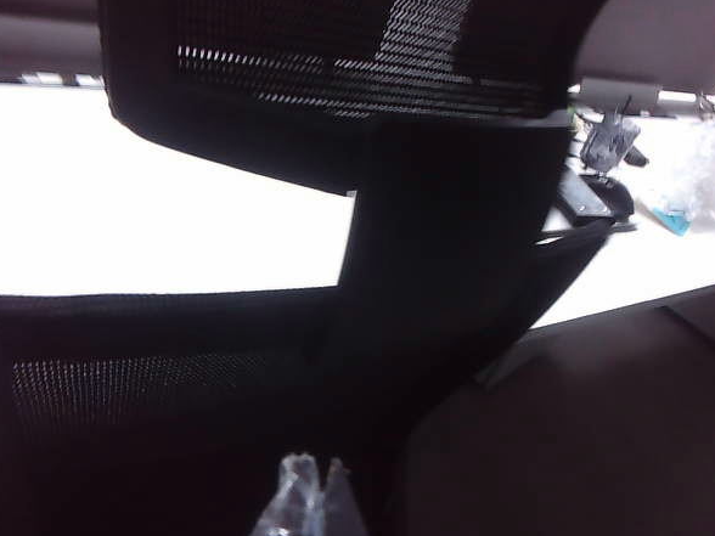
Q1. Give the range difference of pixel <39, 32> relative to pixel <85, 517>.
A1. Pixel <39, 32> is farther from the camera than pixel <85, 517> by 0.358m.

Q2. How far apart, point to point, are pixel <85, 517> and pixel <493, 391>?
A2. The distance from pixel <85, 517> to pixel <493, 391> is 1.351m.

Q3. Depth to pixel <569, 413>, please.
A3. From the viewpoint of this photo, pixel <569, 413> is 1.682m away.

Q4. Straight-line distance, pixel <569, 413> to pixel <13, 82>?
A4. Straight-line distance, pixel <569, 413> to pixel <13, 82>: 1.606m.

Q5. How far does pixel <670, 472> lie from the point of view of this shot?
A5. The scene depth at pixel <670, 472> is 1.630m.

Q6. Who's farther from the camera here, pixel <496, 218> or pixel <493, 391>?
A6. Of pixel <496, 218> and pixel <493, 391>, the one with the larger depth is pixel <493, 391>.

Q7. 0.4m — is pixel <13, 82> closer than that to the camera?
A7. no

